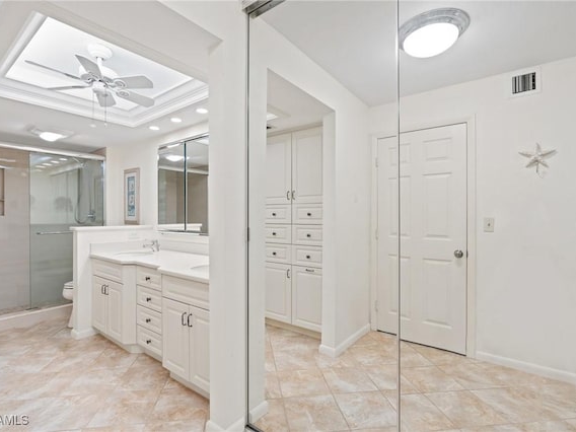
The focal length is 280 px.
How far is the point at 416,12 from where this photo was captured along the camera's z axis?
4.84 ft

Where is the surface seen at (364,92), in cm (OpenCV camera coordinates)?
(45, -73, 169)

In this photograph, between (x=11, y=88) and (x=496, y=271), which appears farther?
(x=11, y=88)

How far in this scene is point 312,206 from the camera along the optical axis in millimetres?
1675

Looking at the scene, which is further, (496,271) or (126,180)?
(126,180)

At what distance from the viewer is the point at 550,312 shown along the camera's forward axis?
4.72ft

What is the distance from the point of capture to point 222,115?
1.47 meters

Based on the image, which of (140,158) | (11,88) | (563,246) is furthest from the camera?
(140,158)

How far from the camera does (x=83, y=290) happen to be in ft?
9.36

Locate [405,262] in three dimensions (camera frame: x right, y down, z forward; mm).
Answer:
(690, 273, 1684)

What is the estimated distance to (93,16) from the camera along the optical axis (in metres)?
1.25

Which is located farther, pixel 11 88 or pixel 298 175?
pixel 11 88

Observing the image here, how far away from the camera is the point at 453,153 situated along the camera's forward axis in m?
1.59

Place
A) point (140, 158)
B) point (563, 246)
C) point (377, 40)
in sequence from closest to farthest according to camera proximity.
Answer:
point (563, 246) < point (377, 40) < point (140, 158)

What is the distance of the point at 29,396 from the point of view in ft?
6.11

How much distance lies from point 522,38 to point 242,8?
1434mm

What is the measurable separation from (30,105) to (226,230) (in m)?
2.62

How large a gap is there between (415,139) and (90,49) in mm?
2308

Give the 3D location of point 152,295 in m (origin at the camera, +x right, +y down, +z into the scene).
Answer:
(-1.10, 0.64, 2.27)

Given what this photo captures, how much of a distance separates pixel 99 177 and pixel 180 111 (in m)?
2.13

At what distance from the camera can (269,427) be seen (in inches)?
61.8

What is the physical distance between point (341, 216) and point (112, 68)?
2298 millimetres

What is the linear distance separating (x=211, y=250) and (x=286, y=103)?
3.32 ft
